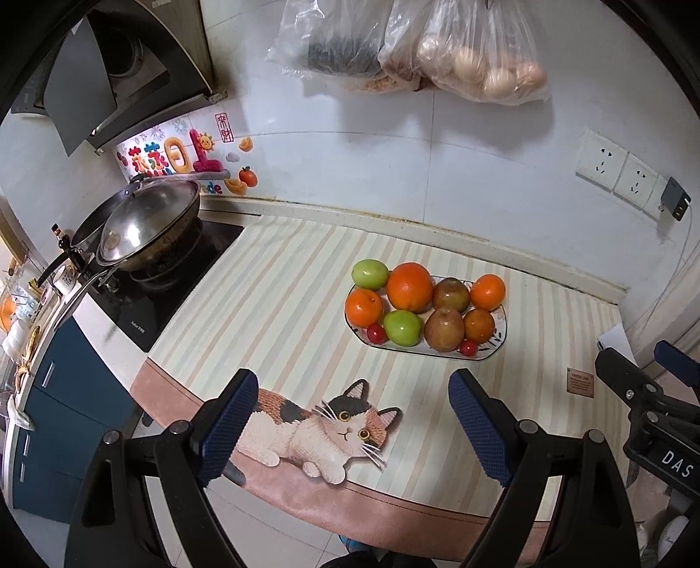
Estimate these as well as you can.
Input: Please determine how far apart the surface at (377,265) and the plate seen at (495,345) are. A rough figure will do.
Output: 23 centimetres
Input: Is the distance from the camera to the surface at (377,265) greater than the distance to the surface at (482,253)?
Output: no
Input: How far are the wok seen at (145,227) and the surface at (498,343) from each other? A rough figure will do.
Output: 71 centimetres
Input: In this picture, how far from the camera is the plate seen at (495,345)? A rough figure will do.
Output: 38 centimetres
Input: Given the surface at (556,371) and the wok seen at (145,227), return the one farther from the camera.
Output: the wok seen at (145,227)
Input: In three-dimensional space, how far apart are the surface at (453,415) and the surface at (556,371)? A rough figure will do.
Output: 22 centimetres
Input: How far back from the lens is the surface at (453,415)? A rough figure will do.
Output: 35 centimetres
